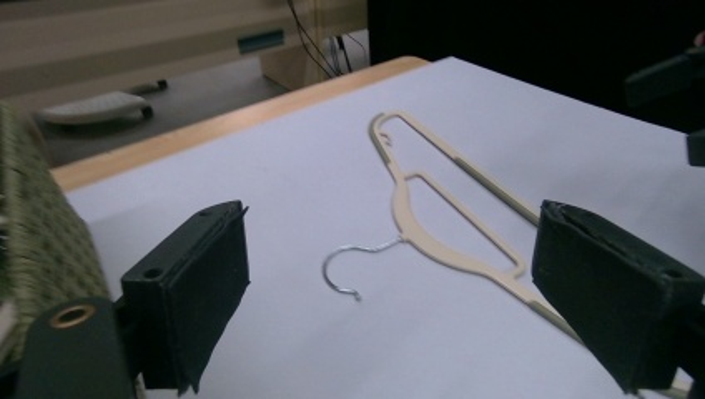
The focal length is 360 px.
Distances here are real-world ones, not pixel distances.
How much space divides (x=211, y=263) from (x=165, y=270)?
13 millimetres

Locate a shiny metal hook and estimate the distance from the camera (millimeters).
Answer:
(328, 268), 295 millimeters

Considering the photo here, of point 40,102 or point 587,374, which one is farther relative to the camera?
point 40,102

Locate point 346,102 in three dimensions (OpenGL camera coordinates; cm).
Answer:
(-0.9, 14.1, -52.2)

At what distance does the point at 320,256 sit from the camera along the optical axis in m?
0.304

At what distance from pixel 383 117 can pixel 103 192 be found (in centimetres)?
33.5

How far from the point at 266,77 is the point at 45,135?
1090 mm

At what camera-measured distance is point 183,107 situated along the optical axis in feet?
5.946

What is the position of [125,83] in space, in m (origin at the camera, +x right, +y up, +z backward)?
(-0.799, 0.406, -1.257)

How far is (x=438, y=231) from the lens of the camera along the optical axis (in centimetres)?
32.6

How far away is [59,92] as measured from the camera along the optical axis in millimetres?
1151

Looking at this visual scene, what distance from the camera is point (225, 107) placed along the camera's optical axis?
181.1 centimetres

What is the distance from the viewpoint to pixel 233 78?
207.6cm

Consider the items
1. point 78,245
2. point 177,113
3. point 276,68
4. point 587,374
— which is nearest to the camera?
point 587,374

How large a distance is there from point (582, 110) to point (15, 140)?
60.8 cm

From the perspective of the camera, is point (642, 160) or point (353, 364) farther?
point (642, 160)

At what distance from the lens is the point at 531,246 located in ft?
1.021

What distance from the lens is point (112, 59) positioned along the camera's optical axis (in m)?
1.194
